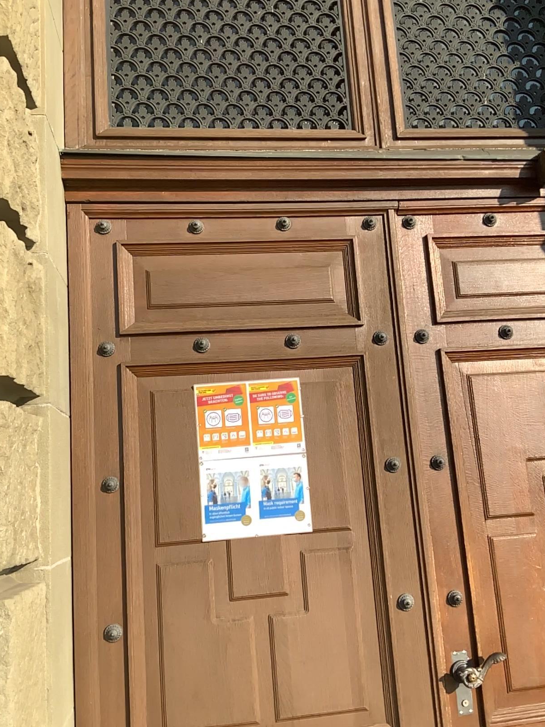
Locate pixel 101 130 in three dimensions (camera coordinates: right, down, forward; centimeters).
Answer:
(-69, -94, 290)

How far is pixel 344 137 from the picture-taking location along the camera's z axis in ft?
10.00

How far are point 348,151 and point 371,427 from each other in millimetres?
1169

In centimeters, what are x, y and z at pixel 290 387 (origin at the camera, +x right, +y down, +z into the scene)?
(7, 9, 286)

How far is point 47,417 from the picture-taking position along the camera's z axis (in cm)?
234

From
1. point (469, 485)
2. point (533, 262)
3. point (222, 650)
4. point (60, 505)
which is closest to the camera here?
point (60, 505)

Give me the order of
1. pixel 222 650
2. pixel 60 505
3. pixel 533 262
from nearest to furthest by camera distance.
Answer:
1. pixel 60 505
2. pixel 222 650
3. pixel 533 262

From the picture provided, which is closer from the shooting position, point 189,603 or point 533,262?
point 189,603

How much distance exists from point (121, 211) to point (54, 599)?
4.84 feet

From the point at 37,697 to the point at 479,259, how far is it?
2.31 meters

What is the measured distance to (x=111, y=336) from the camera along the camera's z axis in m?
2.81

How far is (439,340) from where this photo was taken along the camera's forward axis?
297cm

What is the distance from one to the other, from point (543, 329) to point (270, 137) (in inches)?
55.9

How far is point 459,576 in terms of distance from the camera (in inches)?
110

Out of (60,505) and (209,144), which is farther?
(209,144)

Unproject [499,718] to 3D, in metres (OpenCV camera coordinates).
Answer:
(0.86, 1.35, 2.73)

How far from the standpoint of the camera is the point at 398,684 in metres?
2.70

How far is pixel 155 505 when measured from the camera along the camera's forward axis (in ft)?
8.93

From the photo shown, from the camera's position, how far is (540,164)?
3.06m

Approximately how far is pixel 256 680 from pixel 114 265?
1667mm

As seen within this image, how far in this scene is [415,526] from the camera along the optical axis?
111 inches

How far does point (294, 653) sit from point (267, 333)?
122 centimetres

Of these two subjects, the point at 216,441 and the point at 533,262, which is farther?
the point at 533,262
